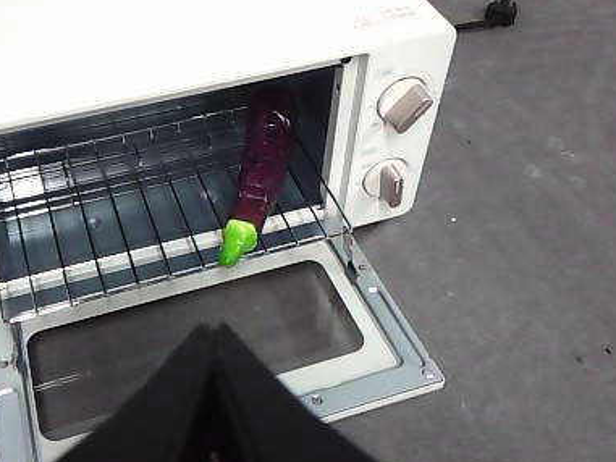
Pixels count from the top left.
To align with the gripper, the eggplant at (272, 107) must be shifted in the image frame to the left.
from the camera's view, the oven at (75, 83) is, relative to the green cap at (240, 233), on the left.
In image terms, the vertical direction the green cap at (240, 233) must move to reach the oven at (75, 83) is up.
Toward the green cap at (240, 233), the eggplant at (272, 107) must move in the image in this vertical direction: down.
